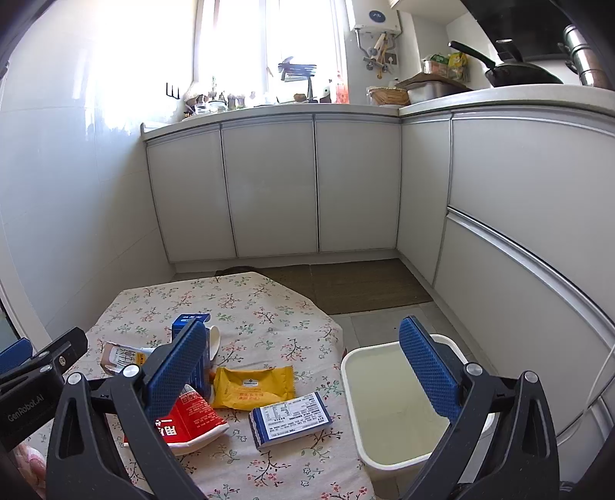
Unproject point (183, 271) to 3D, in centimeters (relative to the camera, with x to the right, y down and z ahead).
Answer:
(-64.6, 9.1, 117.5)

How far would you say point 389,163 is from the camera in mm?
962

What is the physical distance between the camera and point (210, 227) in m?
1.059

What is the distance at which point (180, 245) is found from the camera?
1.089m

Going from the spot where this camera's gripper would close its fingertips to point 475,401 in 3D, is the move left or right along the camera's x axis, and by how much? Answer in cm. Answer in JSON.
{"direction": "right", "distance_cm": 5.1}

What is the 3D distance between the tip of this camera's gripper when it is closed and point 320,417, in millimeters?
211

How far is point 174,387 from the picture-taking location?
2.77 inches

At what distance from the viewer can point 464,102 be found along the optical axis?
0.435 metres

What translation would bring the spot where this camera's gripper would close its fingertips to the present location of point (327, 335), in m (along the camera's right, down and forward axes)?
(0.045, 0.115, 0.297)

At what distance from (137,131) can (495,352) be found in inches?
60.69

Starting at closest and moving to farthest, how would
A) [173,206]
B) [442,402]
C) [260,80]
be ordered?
[442,402], [173,206], [260,80]

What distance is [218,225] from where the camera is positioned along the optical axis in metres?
1.054

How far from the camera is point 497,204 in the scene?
43.3 centimetres

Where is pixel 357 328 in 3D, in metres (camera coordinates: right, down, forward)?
(0.188, 0.255, 0.780)

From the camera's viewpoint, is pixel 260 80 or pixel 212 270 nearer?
pixel 212 270

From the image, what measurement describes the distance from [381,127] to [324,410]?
103.7 cm

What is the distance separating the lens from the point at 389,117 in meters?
0.872

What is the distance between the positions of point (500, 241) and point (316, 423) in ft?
1.852

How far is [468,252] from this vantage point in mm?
578

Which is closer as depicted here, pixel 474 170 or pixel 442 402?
pixel 442 402

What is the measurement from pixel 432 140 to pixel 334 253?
2.272 feet

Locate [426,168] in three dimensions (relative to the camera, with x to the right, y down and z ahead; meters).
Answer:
(0.464, -0.323, 0.760)

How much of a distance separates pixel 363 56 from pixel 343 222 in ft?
3.919

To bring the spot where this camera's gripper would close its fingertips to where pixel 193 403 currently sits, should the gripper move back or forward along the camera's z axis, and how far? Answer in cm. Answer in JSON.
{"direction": "forward", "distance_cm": 10.7}

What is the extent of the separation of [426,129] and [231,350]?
920 mm

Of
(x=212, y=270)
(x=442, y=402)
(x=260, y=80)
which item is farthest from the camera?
(x=260, y=80)

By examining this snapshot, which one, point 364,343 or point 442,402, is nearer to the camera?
point 442,402
